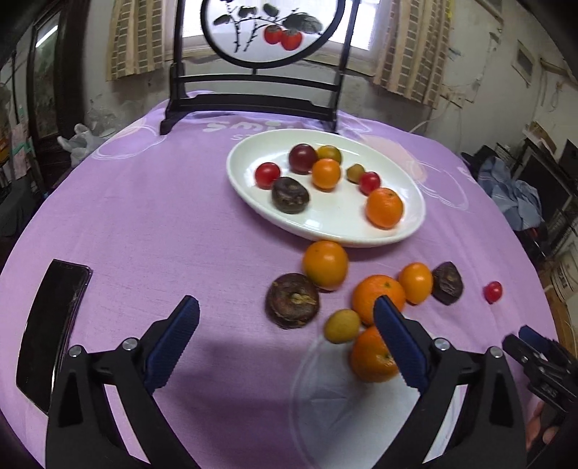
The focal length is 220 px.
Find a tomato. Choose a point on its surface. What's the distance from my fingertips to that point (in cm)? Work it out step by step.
Where the fingertips would meet: pixel (285, 295), depth ≈ 13.1 cm
Tomato: pixel (267, 171), depth ≈ 24.4 cm
Forward = object depth − fingertip depth = 24.4 − 13.1 = 11.3 cm
Right of the fingertips ≈ -2.0 cm
Down from the fingertips ≈ -10.9 cm
Straight-line distance = √(forward² + right² + down²) = √(11.3² + (-2.0)² + (-10.9)²) = 15.8 cm
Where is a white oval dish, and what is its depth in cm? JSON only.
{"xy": [334, 215], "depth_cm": 24.3}
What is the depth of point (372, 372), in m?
0.121
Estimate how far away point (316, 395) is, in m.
0.125
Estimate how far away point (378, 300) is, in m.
0.106
